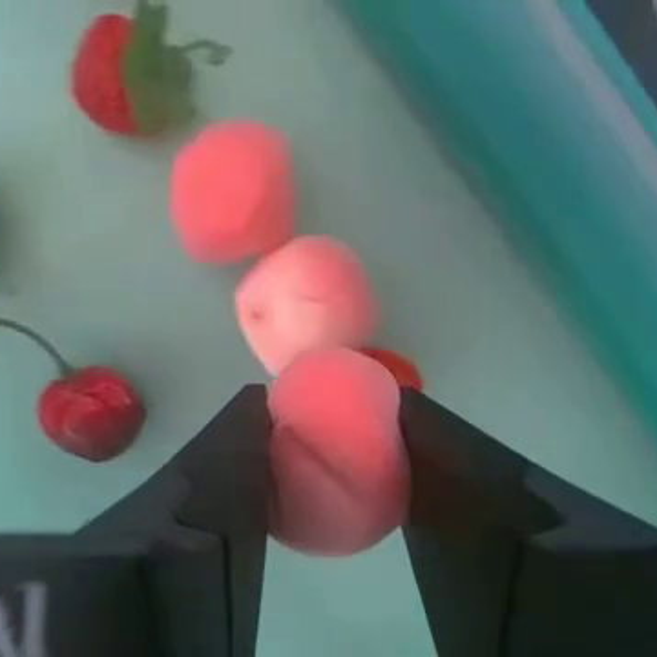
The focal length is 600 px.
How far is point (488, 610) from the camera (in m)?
0.067
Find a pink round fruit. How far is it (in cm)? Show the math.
Location: (334, 448)
Opposite edges: (338, 349), (341, 555)
Span in pixels = √((341 - 338)² + (555 - 349)²) = 206 px
Physical span ≈ 3.2 cm
Depth = focal length × physical span / span in pixels = 600 × 3.2 / 206 = 9.3 cm
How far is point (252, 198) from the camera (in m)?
0.124
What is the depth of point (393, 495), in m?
0.088
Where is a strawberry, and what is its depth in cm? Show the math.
Location: (128, 70)
Opposite edges: (82, 38), (190, 99)
Span in pixels = √((190 - 82)² + (99 - 38)²) = 124 px
Physical span ≈ 2.7 cm
Depth = focal length × physical span / span in pixels = 600 × 2.7 / 124 = 13.1 cm
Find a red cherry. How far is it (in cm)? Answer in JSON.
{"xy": [92, 411], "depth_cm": 14.2}
